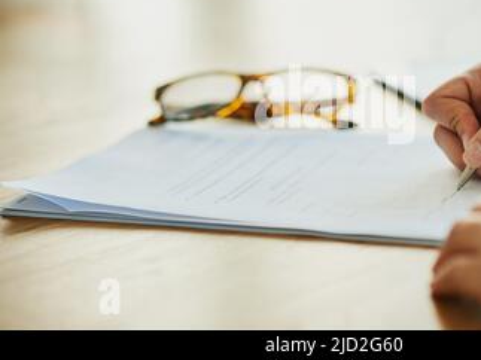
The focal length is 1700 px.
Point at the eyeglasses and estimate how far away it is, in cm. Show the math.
Position in the image: (256, 95)
Edges: (155, 98), (355, 92)
Apparent size = sqrt((355 - 155)^2 + (98 - 92)^2) = 200 px
True size ≈ 13.6 cm
Distance from the camera = focal length * true size / apparent size = 1700 * 13.6 / 200 = 115.6 cm
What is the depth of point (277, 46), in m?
1.381
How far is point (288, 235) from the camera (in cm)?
91.9
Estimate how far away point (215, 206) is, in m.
0.951
